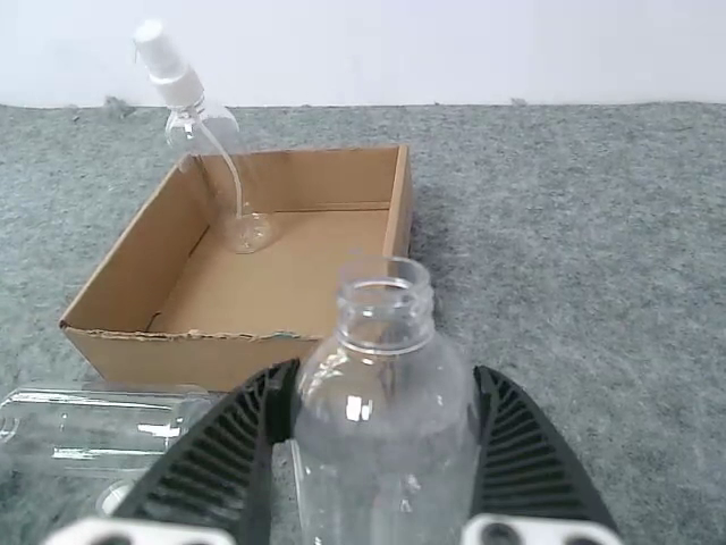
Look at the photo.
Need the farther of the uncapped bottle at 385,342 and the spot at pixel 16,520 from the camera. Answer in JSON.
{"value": "spot at pixel 16,520"}
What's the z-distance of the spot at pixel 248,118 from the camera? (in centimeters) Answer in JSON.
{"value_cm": 48.5}
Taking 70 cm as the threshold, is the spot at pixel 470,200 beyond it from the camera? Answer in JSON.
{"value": false}
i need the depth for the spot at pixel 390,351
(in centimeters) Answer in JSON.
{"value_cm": 11.1}
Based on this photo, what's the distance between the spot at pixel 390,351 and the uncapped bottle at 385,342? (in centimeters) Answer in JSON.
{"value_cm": 0.2}
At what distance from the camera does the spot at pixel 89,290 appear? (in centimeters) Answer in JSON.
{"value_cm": 25.9}
